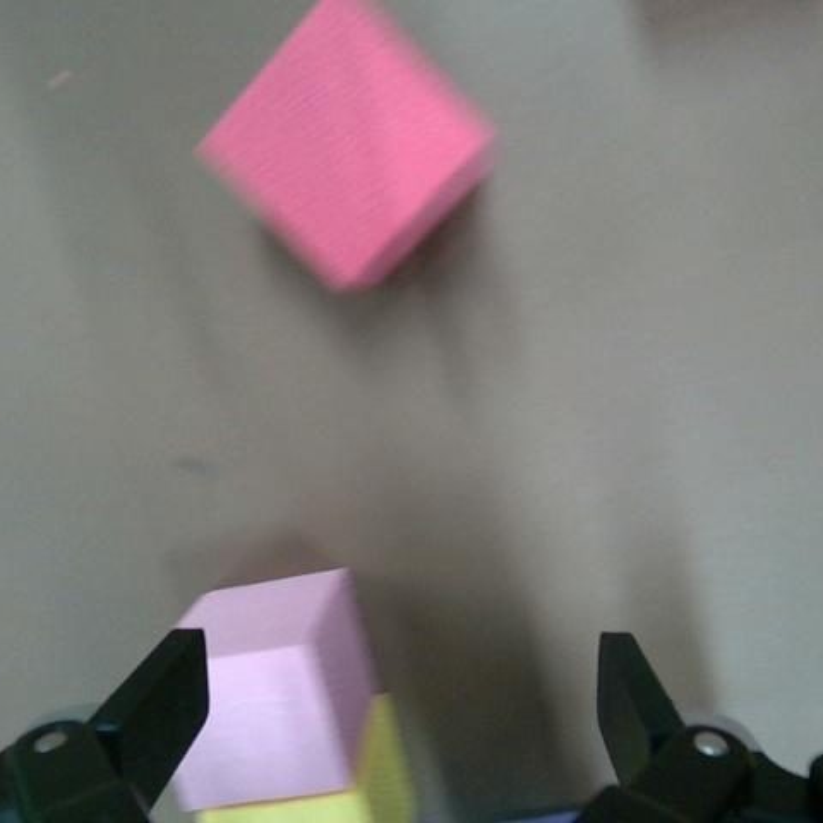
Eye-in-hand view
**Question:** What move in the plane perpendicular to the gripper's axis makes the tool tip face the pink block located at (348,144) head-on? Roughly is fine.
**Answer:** The move is 1 inch left and 5 inches up.

